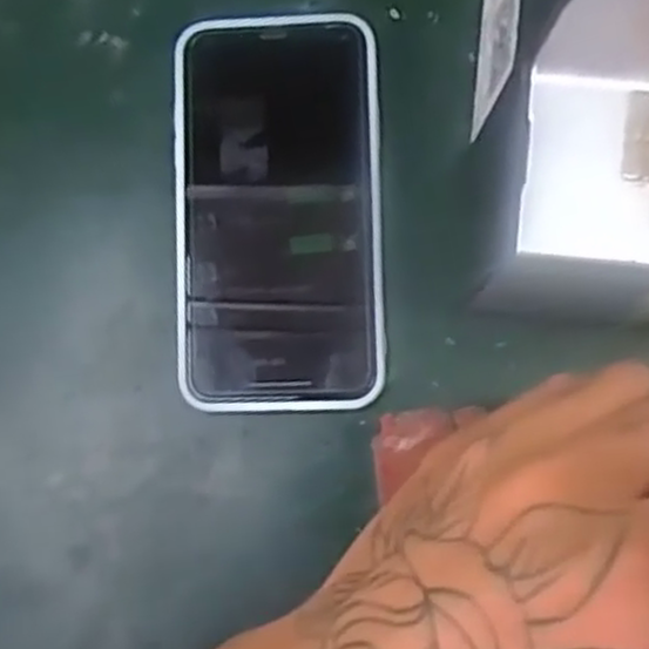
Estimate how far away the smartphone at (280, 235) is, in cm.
32.0
